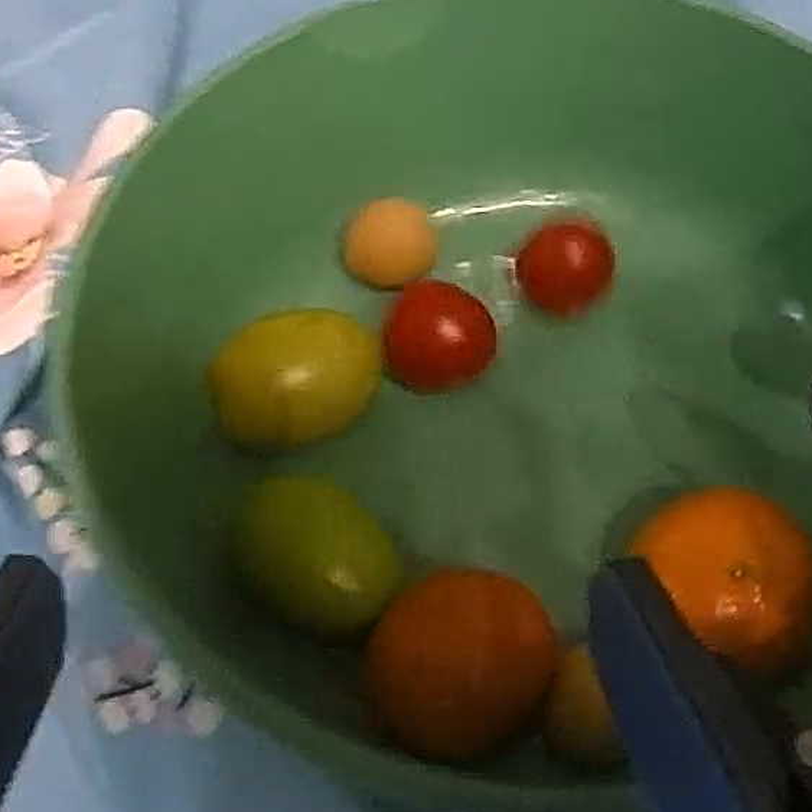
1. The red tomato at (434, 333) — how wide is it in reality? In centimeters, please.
about 3.0 centimeters
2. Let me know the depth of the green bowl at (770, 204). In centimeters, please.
about 22.5 centimeters
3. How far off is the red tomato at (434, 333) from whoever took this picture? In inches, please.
about 9.0 inches
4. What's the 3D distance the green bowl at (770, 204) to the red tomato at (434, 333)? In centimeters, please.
about 10.3 centimeters
